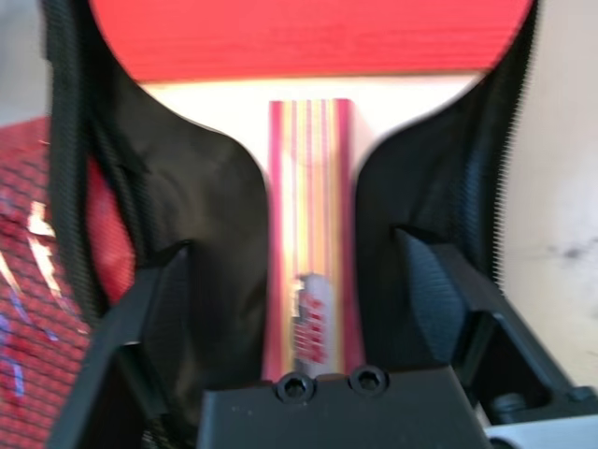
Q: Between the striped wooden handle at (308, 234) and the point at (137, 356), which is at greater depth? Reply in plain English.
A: Of the striped wooden handle at (308, 234) and the point at (137, 356), the one farther from the camera is the striped wooden handle at (308, 234).
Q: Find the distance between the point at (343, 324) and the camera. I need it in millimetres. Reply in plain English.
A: The point at (343, 324) appears at a camera distance of 111 mm.
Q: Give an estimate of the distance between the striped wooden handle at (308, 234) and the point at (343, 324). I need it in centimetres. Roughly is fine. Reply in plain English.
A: From the striped wooden handle at (308, 234) to the point at (343, 324) it is 3 cm.
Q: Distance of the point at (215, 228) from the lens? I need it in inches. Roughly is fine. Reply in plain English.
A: From the lens, the point at (215, 228) is about 5 in away.
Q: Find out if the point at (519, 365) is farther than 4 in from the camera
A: No
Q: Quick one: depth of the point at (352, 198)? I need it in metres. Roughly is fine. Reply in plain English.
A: From the viewpoint of this photo, the point at (352, 198) is 0.11 m away.
